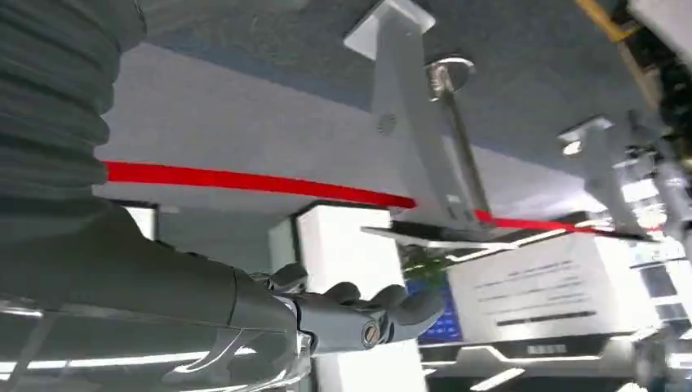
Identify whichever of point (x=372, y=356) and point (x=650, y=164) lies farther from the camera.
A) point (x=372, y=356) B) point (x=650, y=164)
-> A
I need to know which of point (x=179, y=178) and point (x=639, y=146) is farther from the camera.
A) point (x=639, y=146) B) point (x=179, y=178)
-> A
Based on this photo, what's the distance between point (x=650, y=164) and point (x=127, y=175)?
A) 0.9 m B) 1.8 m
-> B
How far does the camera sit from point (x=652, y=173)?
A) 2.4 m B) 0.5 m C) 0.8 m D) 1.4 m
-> D
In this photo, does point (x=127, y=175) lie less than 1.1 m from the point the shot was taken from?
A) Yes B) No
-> A
